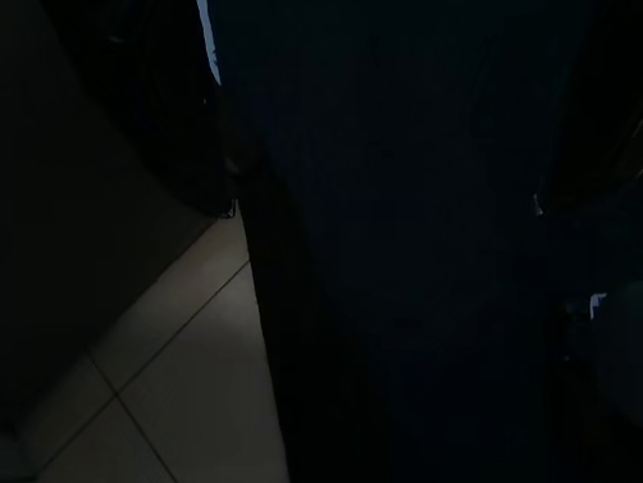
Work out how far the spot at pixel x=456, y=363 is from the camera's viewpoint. Approx. 58cm.
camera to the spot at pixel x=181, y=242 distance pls Approx. 71cm.
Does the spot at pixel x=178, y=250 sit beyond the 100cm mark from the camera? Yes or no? No.
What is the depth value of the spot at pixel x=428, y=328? Approx. 60cm.
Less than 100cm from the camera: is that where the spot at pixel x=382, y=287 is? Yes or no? Yes.
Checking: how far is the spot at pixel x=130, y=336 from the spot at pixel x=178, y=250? Approx. 15cm.
